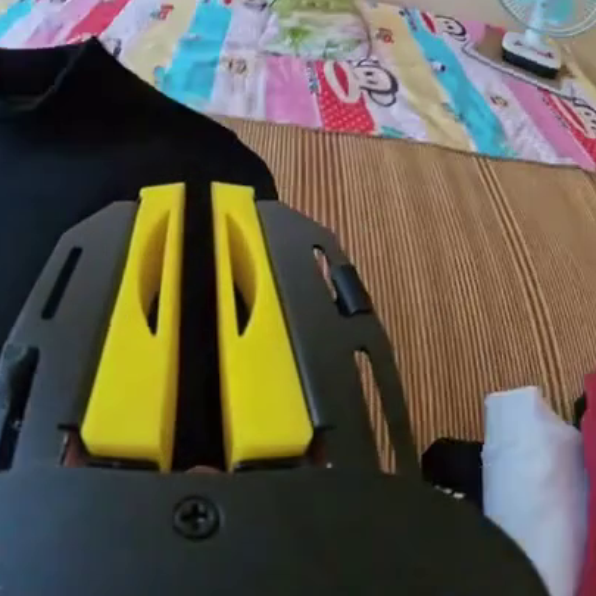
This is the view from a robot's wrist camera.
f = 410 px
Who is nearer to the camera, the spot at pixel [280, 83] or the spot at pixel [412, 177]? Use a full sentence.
Looking at the spot at pixel [280, 83] and the spot at pixel [412, 177], what sits nearer the lens is the spot at pixel [412, 177].
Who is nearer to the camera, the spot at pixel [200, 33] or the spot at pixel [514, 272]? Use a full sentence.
Looking at the spot at pixel [200, 33] and the spot at pixel [514, 272], what sits nearer the lens is the spot at pixel [514, 272].
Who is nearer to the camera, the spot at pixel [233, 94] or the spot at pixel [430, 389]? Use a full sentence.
Looking at the spot at pixel [233, 94] and the spot at pixel [430, 389], what sits nearer the lens is the spot at pixel [430, 389].
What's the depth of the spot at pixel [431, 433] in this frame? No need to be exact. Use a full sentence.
The photo places the spot at pixel [431, 433] at a depth of 50 centimetres.
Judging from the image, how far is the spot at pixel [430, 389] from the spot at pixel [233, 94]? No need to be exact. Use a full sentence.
A string stretched from the spot at pixel [430, 389] to the spot at pixel [233, 94] would measure 69 centimetres.
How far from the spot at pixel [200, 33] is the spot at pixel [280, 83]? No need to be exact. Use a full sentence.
The 3D distance between the spot at pixel [280, 83] and the spot at pixel [200, 33] comes to 33 centimetres.
